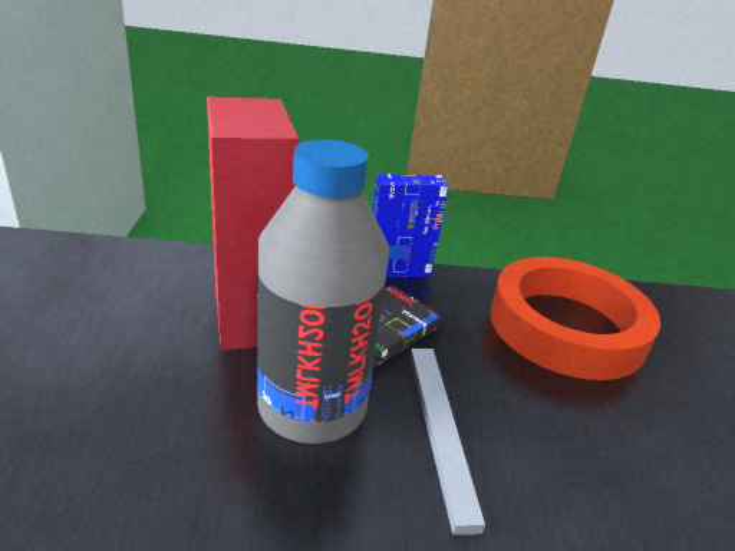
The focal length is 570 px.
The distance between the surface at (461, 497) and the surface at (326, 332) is 97 mm.
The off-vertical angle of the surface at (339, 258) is 30°.
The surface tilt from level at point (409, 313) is 0°.
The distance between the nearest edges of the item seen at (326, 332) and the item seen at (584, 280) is 106 mm.
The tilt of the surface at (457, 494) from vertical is 89°.
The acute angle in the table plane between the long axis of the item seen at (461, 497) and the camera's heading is 9°.
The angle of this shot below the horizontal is 32°.
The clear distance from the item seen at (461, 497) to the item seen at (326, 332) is 30 mm.
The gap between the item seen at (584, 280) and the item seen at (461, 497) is 54 mm.
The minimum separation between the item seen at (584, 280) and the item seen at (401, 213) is 49 mm.
